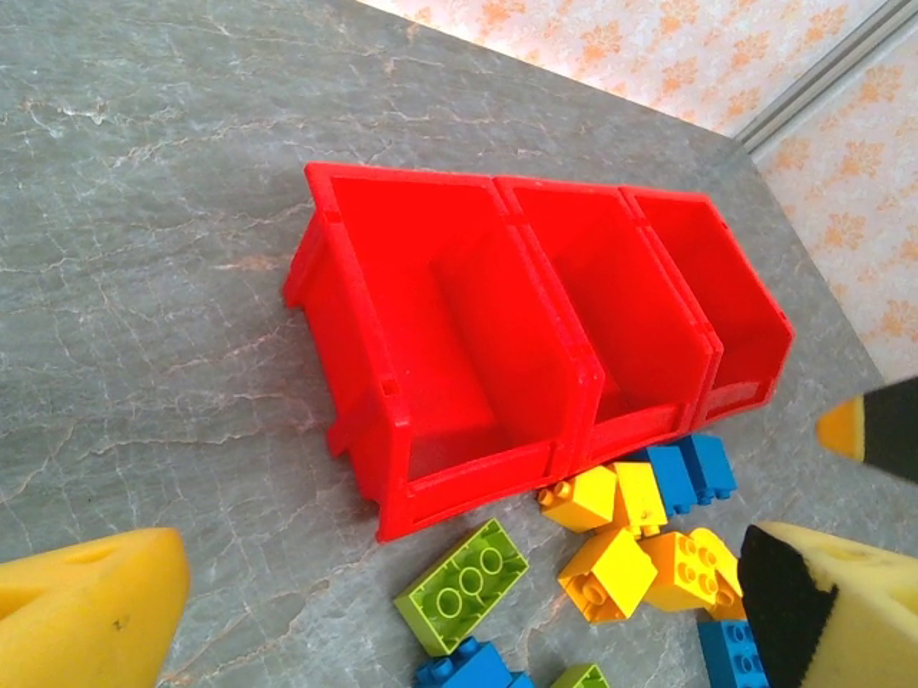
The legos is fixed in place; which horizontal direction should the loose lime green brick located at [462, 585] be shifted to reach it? Right
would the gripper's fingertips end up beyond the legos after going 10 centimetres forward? No
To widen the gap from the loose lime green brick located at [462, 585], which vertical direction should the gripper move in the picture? Up
